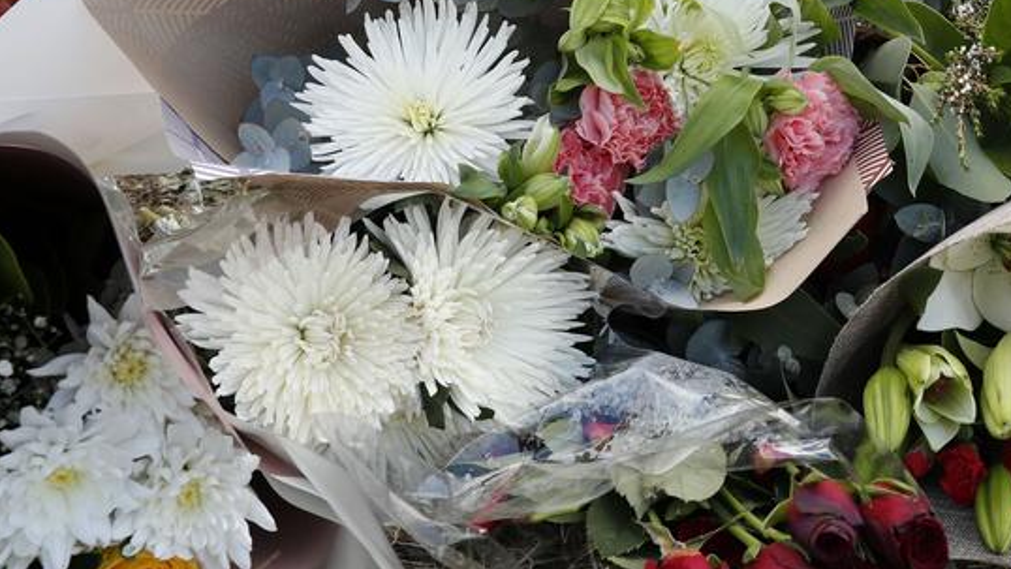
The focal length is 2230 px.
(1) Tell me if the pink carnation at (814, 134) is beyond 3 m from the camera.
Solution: No
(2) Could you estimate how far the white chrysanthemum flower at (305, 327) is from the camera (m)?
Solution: 1.1
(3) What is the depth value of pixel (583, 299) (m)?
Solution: 1.2
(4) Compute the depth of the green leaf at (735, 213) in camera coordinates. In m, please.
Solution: 1.2
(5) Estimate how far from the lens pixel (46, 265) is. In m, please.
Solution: 1.2
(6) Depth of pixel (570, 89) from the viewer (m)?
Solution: 1.2
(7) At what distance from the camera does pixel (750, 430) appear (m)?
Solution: 1.2
